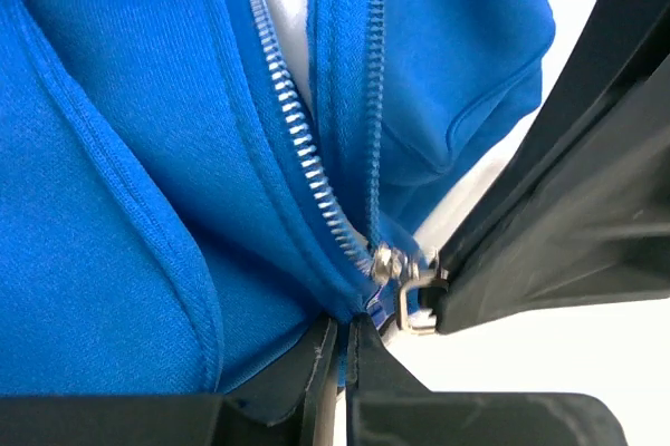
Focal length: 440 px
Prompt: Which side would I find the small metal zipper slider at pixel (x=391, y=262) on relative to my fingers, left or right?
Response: right

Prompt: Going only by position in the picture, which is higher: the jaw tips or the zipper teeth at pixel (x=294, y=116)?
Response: the zipper teeth at pixel (x=294, y=116)

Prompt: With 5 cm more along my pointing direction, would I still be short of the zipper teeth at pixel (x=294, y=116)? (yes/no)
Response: no

